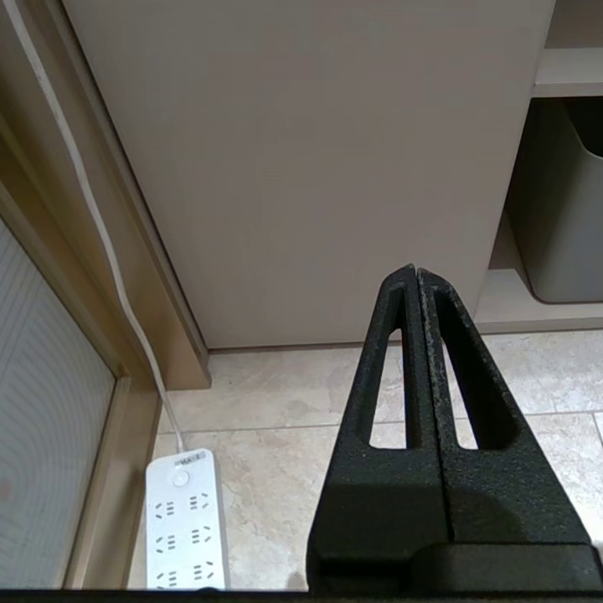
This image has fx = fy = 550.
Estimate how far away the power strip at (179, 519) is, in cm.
69.9
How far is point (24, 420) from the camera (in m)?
0.494
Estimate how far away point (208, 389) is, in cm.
81.7
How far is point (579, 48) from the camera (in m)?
0.576
